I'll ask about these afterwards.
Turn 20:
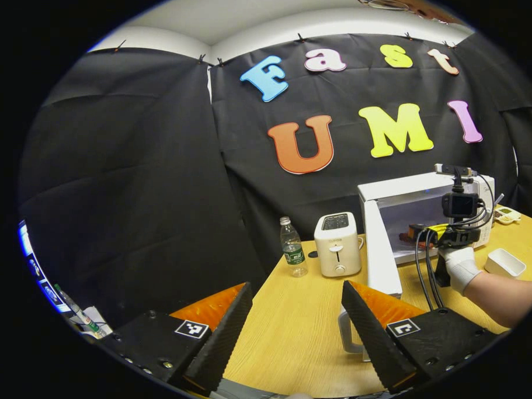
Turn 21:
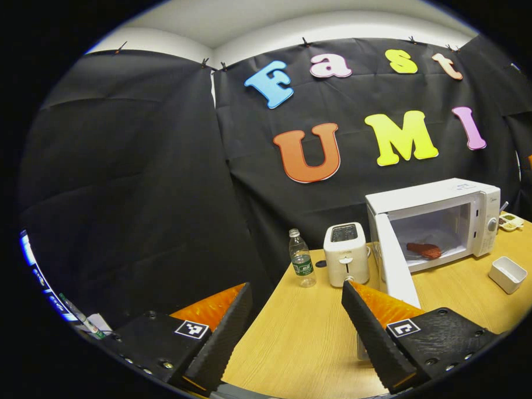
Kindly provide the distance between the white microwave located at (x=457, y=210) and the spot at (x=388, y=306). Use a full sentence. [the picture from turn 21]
Taking depth into account, the white microwave located at (x=457, y=210) and the spot at (x=388, y=306) are 0.542 meters apart.
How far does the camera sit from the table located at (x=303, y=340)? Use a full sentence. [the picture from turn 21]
The camera is separated from the table located at (x=303, y=340) by 0.292 meters.
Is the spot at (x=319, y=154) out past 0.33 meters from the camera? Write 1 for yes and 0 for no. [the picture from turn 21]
1
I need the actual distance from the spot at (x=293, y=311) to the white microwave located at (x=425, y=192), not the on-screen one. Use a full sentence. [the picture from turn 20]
The distance of the spot at (x=293, y=311) from the white microwave located at (x=425, y=192) is about 0.460 meters.
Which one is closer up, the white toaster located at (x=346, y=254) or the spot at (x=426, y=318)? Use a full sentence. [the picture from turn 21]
Comparing the white toaster located at (x=346, y=254) with the spot at (x=426, y=318), the nearer to the camera is the spot at (x=426, y=318).
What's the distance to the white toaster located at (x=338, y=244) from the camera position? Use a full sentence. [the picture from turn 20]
Relative to the camera, the white toaster located at (x=338, y=244) sits at a depth of 0.434 meters.
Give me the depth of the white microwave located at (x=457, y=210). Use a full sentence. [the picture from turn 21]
The estimated depth of the white microwave located at (x=457, y=210) from the camera is 0.328 meters.
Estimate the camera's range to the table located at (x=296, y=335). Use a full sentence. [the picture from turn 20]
The z-distance from the camera to the table located at (x=296, y=335) is 0.289 meters.
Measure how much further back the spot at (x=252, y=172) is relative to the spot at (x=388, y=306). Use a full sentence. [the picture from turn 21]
From the camera, the spot at (x=252, y=172) is more distant than the spot at (x=388, y=306) by 0.764 meters.
